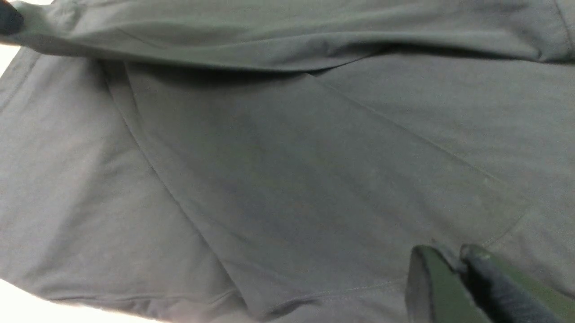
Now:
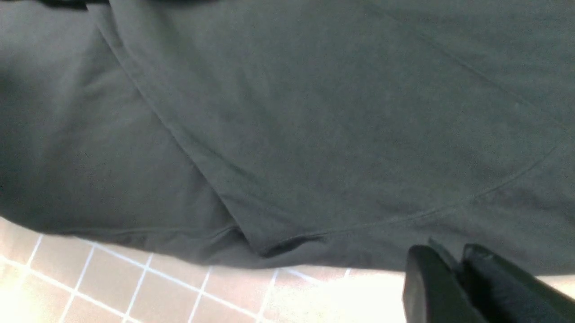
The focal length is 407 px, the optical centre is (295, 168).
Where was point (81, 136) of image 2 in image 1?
[97, 208]
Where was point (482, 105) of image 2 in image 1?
[455, 180]
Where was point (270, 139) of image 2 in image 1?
[269, 210]
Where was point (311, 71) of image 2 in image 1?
[306, 151]
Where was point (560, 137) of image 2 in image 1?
[526, 207]
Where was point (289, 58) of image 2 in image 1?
[287, 140]
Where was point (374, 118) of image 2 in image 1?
[362, 191]
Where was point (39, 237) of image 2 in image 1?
[46, 304]
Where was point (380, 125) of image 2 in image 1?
[367, 197]
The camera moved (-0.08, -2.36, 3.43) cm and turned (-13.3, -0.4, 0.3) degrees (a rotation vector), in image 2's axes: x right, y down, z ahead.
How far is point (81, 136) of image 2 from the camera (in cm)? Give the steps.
Match in image 1: (97, 208)
Lens distortion: small
With the camera's turn undone = (97, 208) rotated by (13.3, 0.4, -0.3) degrees = (100, 114)
Shift in y = 114 - 136 = -22 px
Pixels from centre = 114 - 168 = -54 px
Depth = (focal length * move down - pixels from centre * move ahead) / shift = (407 * (-2.36) - (-54) * 3.43) / (-22) = (-960.52 - (-185.22)) / (-22) = -775.3 / (-22) = 35.2 cm
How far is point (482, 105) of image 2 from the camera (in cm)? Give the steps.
Match in image 1: (455, 180)
Lens distortion: small
With the camera's turn undone = (455, 180) rotated by (13.3, 0.4, -0.3) degrees = (461, 83)
Shift in y = 83 - 105 = -22 px
Pixels from centre = 83 - 168 = -85 px
Depth = (focal length * move down - pixels from centre * move ahead) / shift = (407 * (-2.36) - (-85) * 3.43) / (-22) = (-960.52 - (-291.55)) / (-22) = -668.97 / (-22) = 30.4 cm
